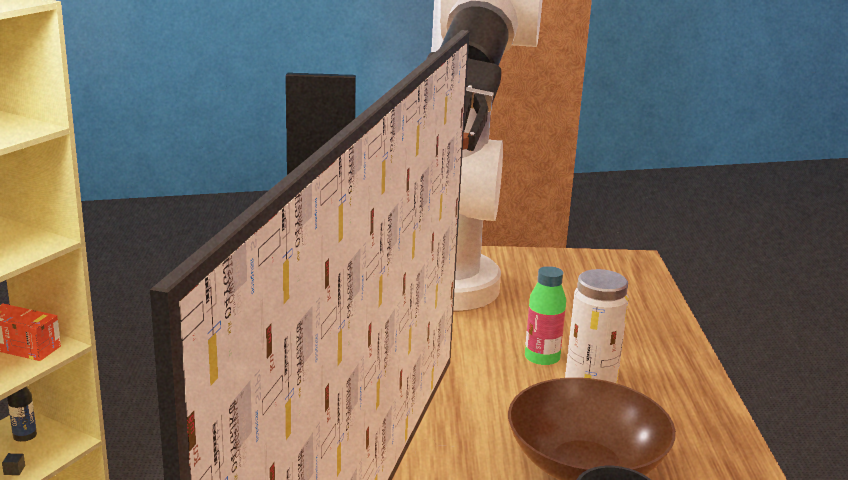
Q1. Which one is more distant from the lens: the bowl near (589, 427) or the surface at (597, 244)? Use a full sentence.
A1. Of the bowl near (589, 427) and the surface at (597, 244), the more distant from the viewpoint is the surface at (597, 244).

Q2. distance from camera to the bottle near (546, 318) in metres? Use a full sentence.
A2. In camera coordinates, the bottle near (546, 318) has a depth of 1.22 m.

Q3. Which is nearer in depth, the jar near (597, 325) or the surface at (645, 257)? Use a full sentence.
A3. The nearer to the camera, of the jar near (597, 325) and the surface at (645, 257), is the jar near (597, 325).

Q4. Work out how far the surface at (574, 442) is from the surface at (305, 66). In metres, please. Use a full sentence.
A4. The surface at (574, 442) and the surface at (305, 66) sit about 3.28 m from each other.

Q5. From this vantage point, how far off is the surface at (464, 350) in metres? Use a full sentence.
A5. Looking through the camera, the surface at (464, 350) is about 1.27 m away.

